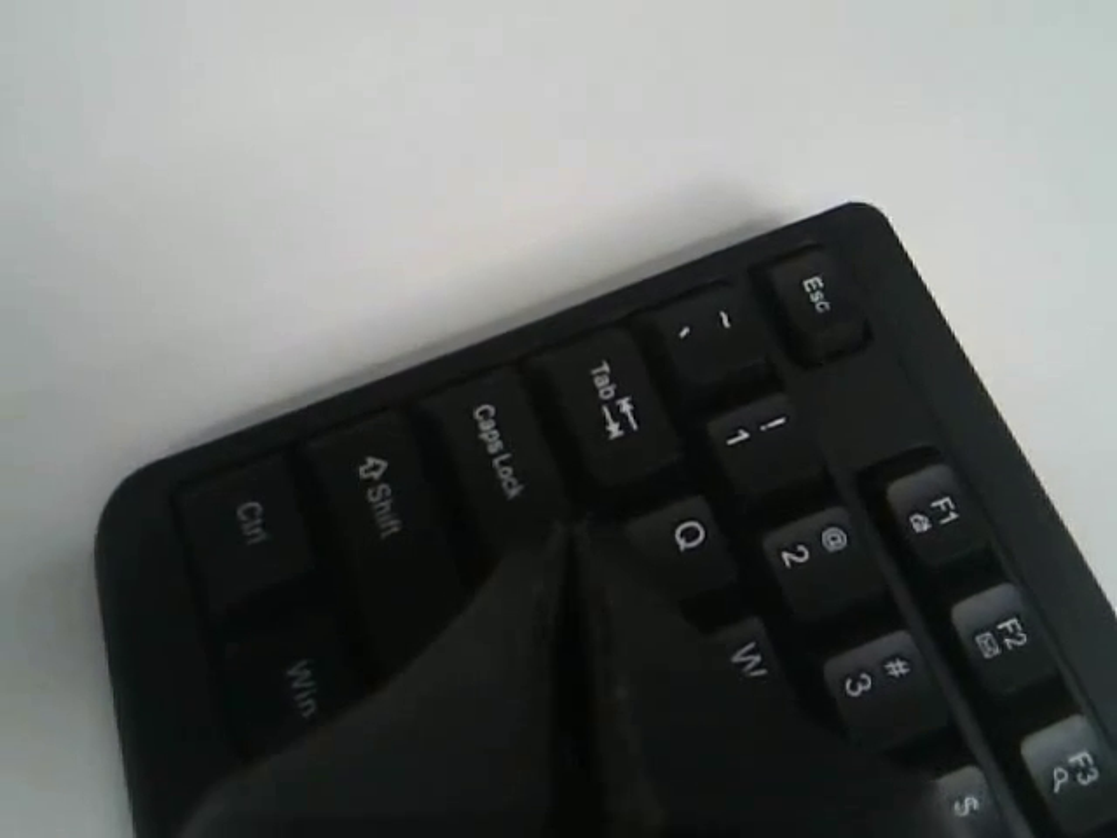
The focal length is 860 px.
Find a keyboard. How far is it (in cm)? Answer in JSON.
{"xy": [770, 411], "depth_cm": 13.2}
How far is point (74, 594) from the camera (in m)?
0.136
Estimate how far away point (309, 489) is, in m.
0.129
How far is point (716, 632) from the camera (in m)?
0.121
